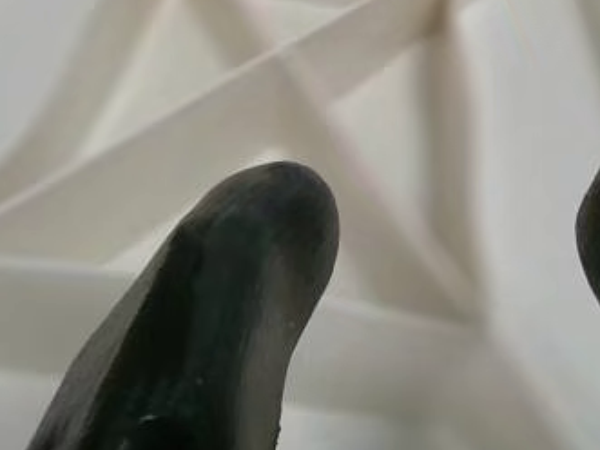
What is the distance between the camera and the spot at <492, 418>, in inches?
It's 5.4 inches away.

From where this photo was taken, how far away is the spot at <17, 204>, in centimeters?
14.9 centimeters, roughly.

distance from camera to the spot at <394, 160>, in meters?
That's 0.185 meters.

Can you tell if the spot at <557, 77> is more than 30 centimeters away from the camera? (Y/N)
N

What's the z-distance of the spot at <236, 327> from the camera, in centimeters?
It's 6.6 centimeters away.

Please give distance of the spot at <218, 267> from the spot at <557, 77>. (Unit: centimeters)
Looks like 17.6 centimeters.

